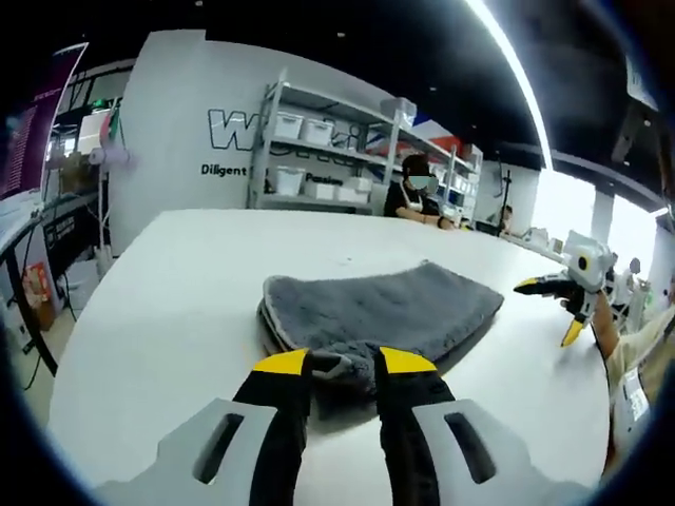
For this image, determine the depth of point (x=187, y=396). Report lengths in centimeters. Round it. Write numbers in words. thirteen centimetres
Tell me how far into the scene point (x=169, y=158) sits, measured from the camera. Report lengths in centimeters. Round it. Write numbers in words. one hundred sixty-three centimetres
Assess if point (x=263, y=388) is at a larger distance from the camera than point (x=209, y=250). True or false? false
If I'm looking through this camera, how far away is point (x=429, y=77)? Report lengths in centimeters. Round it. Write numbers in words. two hundred thirty-eight centimetres
